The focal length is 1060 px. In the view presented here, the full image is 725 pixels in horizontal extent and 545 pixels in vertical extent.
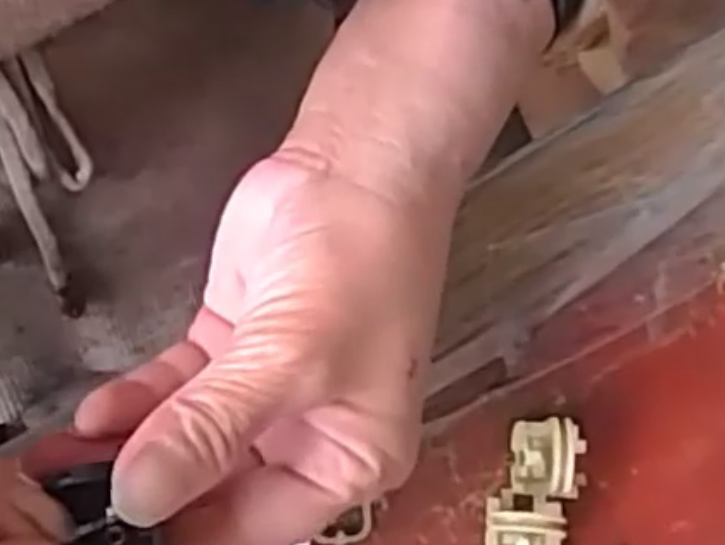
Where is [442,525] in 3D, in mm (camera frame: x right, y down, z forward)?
(23, 73, 306)

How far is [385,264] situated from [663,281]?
13.1 cm

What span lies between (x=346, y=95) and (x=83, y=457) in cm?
10.7

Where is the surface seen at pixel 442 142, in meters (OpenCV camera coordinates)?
(0.019, -0.031, 0.250)

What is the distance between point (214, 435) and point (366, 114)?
0.086 metres

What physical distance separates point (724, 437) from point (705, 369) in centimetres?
2.1

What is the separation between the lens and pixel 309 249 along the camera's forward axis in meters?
0.234

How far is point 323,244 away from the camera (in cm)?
23.4

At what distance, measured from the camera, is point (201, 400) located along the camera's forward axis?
224mm

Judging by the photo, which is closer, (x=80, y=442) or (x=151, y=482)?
(x=151, y=482)

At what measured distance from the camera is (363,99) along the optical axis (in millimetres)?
260

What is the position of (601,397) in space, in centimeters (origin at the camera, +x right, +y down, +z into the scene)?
(7.2, 3.8, 32.1)

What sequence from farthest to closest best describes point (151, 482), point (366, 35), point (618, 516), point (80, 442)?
point (618, 516) → point (366, 35) → point (80, 442) → point (151, 482)

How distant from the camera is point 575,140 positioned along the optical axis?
0.331 m

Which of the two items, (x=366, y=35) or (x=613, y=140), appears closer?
(x=366, y=35)

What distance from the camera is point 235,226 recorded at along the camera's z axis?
26.7cm

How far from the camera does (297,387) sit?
0.225 m

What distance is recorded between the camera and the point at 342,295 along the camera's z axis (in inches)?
9.08

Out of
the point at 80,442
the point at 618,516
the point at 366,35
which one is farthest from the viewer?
the point at 618,516

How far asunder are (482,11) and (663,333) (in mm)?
123

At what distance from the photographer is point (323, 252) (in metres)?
0.233

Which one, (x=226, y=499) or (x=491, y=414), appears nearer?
(x=226, y=499)

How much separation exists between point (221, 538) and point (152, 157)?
14.4cm
